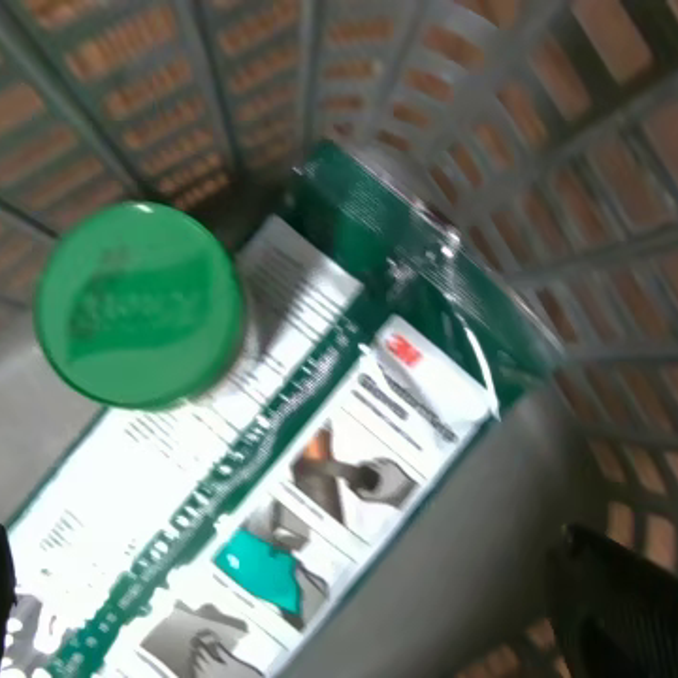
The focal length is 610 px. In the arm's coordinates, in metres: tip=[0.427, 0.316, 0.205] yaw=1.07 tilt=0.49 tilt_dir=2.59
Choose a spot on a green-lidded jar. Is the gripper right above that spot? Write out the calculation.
Green-lidded jar: at (142, 311)
Where the gripper would land: (262, 429)
Error right in the image ≈ -0.039 m
Error up in the image ≈ 0.045 m
Image right, in the arm's axes = (cos(yaw), sin(yaw)) = (cos(1.07), sin(1.07)) = (0.480, 0.877)
Image up, in the arm's axes = (-sin(yaw), cos(yaw)) = (-0.877, 0.480)
Move = error right × image right + error up × image up = -0.039 × (0.480, 0.877) + 0.045 × (-0.877, 0.480) = (-0.058, -0.013) m
Goal = tip + move = (0.427, 0.316) + (-0.058, -0.013) = (0.369, 0.303) m
Distance to move = √((-0.058)² + (-0.013)²) = 0.059 m
Lined up (within 0.02 m)? 0.059 ≥ 0.02, so no
